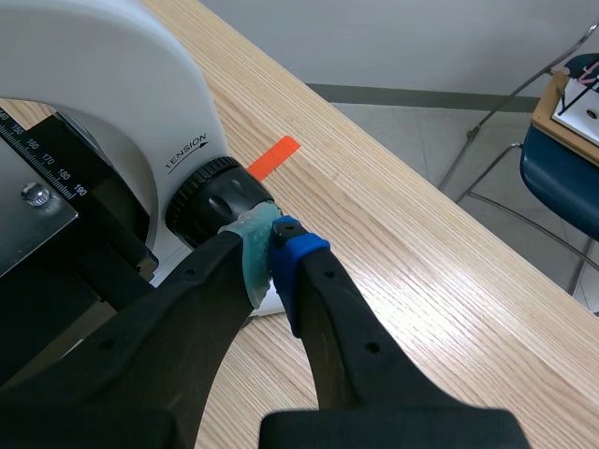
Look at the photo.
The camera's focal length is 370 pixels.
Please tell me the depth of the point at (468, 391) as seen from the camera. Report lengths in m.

0.316 m.

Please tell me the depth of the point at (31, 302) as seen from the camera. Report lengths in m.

0.130 m.

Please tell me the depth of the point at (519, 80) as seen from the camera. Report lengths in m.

1.253 m.

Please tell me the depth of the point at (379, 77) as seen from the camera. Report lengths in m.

1.257 m.

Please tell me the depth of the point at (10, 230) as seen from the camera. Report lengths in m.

0.137 m.

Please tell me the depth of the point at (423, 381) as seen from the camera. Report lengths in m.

0.061 m.

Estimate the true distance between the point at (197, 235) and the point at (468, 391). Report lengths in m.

0.273 m.

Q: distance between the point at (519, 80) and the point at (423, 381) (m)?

1.487 m.

